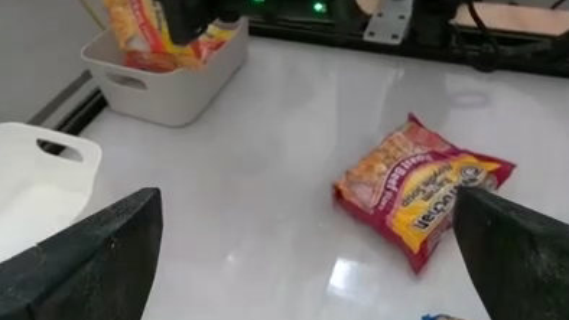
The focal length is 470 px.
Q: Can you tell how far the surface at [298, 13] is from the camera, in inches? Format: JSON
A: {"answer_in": 16.0}
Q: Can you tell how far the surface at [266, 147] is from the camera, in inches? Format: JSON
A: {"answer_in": 20.0}
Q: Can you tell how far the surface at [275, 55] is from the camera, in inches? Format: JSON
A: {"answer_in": 24.9}
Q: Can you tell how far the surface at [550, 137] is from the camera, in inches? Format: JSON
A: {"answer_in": 19.3}
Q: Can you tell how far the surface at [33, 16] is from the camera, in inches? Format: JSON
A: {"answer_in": 98.5}
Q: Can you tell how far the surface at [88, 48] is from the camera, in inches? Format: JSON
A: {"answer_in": 20.8}
